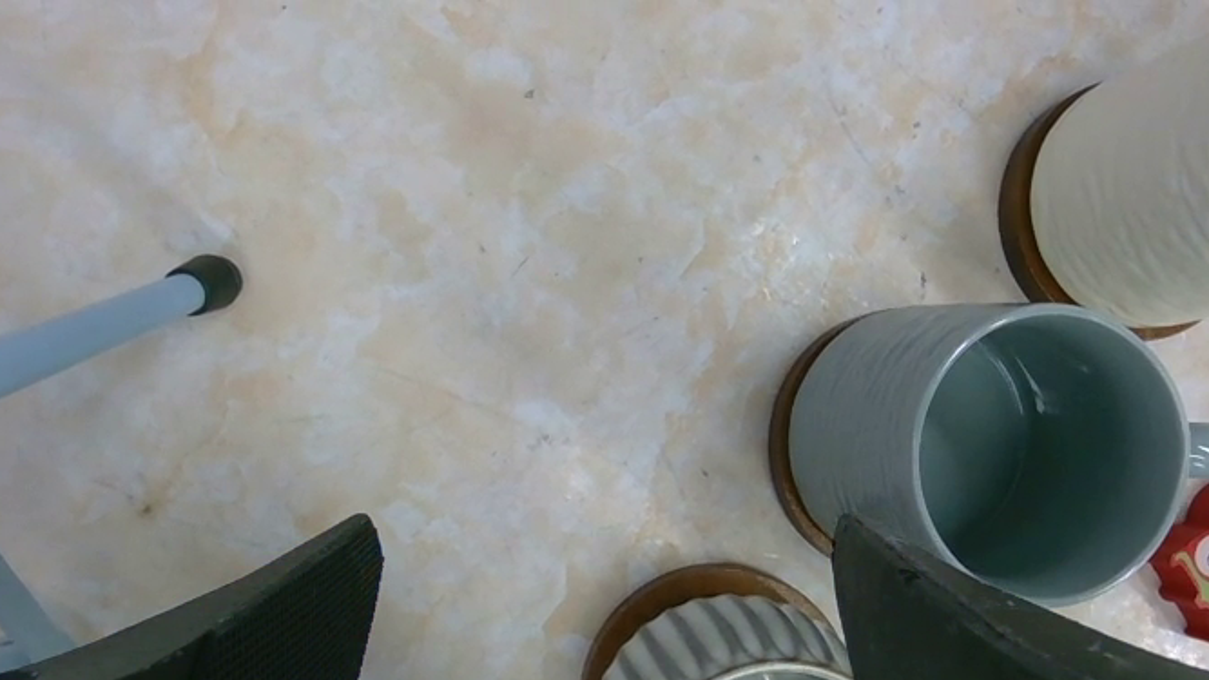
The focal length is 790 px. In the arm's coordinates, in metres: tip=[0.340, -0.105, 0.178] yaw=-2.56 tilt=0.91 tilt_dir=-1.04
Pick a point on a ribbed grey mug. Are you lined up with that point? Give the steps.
Ribbed grey mug: pixel (990, 430)
Where the gripper would land, going straight down: (577, 499)
Gap right in the image: about 0.165 m
Gap up in the image: about 0.029 m
Image right, in the arm's axes = (cos(yaw), sin(yaw)) = (cos(-2.56), sin(-2.56)) = (-0.836, -0.549)
Image up, in the arm's axes = (-sin(yaw), cos(yaw)) = (0.549, -0.836)
Move = gap right * image right + gap up * image up = 0.165 * (-0.836, -0.549) + 0.029 * (0.549, -0.836) = (-0.122, -0.115) m
Goal = tip + move = (0.340, -0.105) + (-0.122, -0.115) = (0.218, -0.220) m
Length of the move = sqrt((-0.122)^2 + (-0.115)^2) = 0.168 m
Lined up (within 0.02 m)? 0.168 >= 0.02, so no
